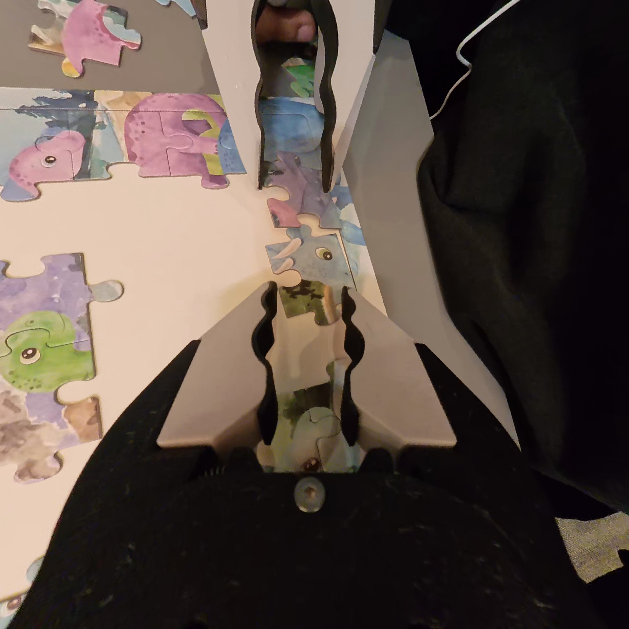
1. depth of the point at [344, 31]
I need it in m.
0.123m
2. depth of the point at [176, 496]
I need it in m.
0.050m
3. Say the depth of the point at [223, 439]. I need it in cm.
6.4cm
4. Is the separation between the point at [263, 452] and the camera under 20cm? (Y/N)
Y
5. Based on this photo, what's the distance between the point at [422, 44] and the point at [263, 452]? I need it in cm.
34.3cm
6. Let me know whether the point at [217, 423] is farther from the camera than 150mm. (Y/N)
N
